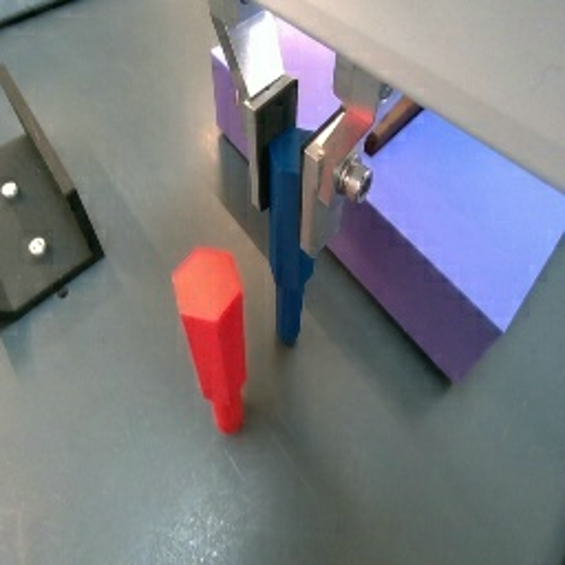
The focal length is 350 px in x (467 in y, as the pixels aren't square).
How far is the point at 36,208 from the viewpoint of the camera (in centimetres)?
24.0

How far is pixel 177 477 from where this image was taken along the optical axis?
6.98 inches

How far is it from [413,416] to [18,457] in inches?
8.44

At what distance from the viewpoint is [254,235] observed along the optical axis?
0.248m

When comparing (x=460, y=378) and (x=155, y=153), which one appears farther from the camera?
(x=155, y=153)

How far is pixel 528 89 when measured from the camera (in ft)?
0.181

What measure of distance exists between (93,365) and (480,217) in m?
0.230

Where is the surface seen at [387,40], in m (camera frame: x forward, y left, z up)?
(0.068, -0.022, 0.036)

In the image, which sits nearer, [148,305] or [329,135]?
[329,135]

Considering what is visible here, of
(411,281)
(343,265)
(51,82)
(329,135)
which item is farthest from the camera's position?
(51,82)

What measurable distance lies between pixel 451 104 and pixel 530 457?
192mm

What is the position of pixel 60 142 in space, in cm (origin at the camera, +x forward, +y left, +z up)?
(28.0, 17.7, 8.6)

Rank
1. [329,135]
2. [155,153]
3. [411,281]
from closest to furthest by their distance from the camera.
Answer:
[329,135]
[411,281]
[155,153]

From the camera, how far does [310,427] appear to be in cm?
19.2

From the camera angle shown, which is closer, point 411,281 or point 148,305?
point 411,281

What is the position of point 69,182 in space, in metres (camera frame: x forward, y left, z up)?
(0.195, 0.118, 0.043)

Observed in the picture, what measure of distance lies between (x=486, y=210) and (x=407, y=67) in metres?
0.156

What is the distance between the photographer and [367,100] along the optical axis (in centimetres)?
10.4

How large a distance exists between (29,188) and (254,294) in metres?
0.176

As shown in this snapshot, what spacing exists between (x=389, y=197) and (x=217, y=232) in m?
0.119

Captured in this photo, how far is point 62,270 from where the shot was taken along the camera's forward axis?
220 millimetres

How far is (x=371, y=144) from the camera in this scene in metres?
0.206

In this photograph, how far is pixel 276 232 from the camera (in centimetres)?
15.9
